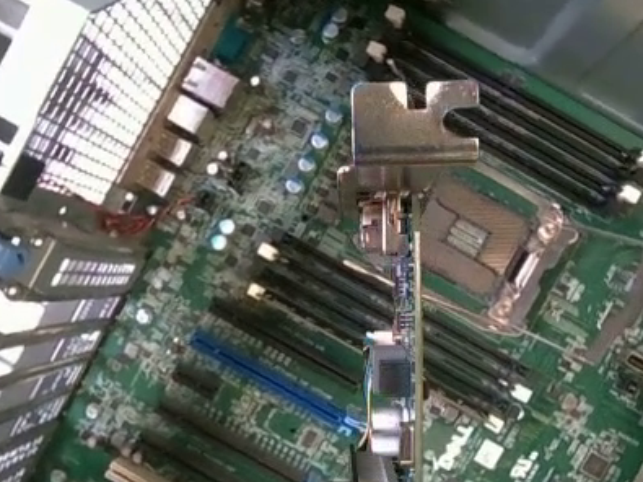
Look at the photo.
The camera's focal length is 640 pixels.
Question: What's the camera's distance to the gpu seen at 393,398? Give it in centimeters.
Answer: About 14.3 cm from the camera.

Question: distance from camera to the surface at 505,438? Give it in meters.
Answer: Approximately 0.328 m.

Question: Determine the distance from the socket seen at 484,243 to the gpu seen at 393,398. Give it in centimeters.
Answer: Just about 20.7 cm.

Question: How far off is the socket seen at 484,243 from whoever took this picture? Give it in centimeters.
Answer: I'd say 33.5 cm.

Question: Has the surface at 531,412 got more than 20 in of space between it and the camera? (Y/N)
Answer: N

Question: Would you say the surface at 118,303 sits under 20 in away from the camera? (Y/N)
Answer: Y

